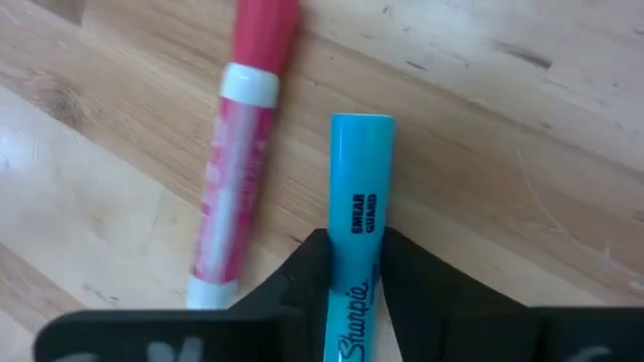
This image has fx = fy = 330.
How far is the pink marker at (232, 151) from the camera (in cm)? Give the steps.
Physical size: about 1.5 cm
Endpoints: (213, 148), (266, 158)
Size in pixels = sqrt((266 - 213)^2 + (158 - 148)^2) = 54 px
Distance from the camera = focal length * physical size / size in pixels = 330 * 1.5 / 54 = 9.2 cm
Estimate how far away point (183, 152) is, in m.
0.105
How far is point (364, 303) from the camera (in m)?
0.089
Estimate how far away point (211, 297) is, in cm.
10.4
